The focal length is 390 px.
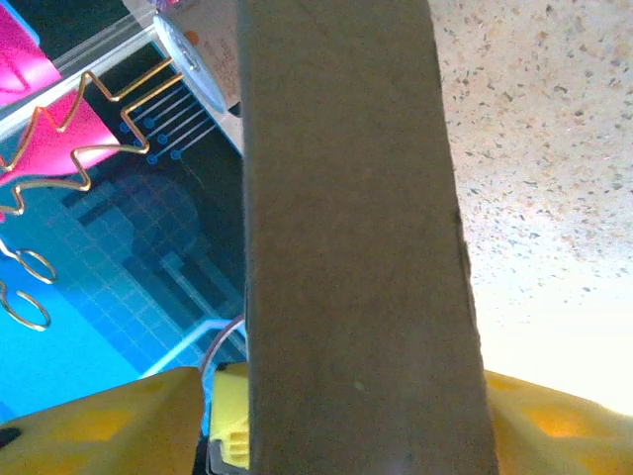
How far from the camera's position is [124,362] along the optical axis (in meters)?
0.724

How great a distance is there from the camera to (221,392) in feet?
0.630

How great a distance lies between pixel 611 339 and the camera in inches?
8.06

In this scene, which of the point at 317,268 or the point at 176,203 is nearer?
the point at 317,268

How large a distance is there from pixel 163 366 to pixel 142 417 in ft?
2.483

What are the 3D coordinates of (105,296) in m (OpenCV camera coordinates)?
(-0.393, 0.101, 0.711)

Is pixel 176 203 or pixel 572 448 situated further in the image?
pixel 176 203

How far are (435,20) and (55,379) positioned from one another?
2.699 feet

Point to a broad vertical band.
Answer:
[346,247]

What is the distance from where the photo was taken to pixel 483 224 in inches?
9.04

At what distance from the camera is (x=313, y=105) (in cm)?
6.4

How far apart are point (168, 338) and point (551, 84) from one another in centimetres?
75.3

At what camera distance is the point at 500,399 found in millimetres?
71

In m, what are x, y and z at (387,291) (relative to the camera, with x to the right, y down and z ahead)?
(0.011, 0.008, 0.062)

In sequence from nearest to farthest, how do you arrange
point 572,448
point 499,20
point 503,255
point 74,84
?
point 572,448
point 499,20
point 503,255
point 74,84

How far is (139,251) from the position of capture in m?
0.723

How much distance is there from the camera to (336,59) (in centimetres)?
6.7

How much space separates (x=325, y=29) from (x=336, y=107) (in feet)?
0.047
